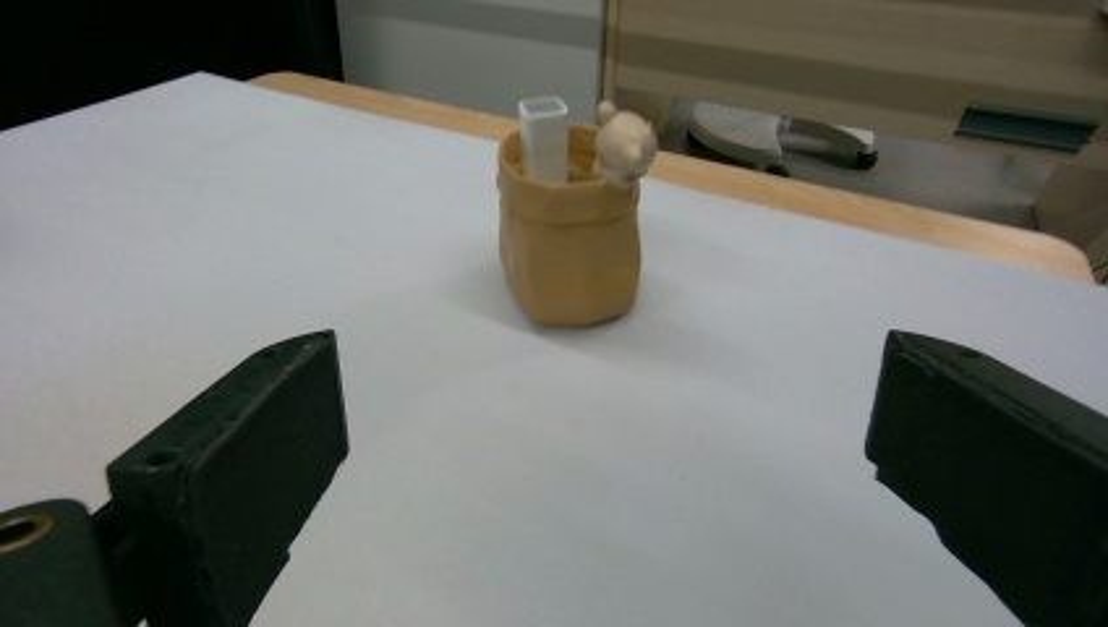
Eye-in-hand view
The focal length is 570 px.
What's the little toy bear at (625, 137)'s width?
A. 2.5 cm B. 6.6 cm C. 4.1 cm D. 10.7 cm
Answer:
A
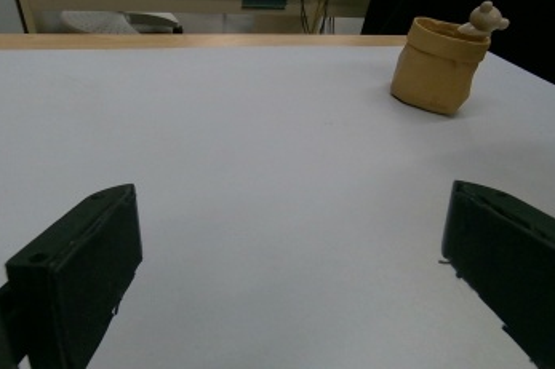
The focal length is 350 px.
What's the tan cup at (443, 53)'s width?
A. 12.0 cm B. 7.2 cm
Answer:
B
